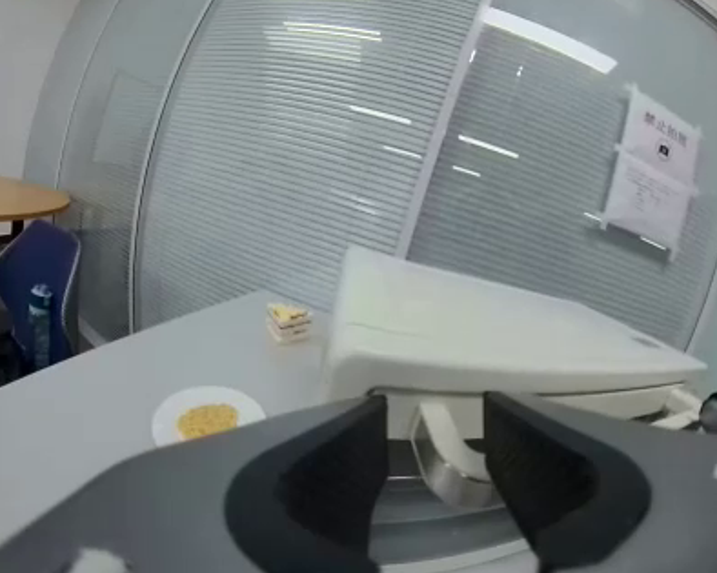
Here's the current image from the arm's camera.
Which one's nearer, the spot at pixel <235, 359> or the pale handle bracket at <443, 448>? pale handle bracket at <443, 448>
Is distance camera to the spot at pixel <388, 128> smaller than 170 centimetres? yes
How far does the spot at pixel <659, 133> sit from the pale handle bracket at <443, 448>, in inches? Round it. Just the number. 41
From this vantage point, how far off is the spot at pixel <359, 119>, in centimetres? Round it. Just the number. 69
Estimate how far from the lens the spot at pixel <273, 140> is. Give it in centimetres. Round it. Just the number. 78
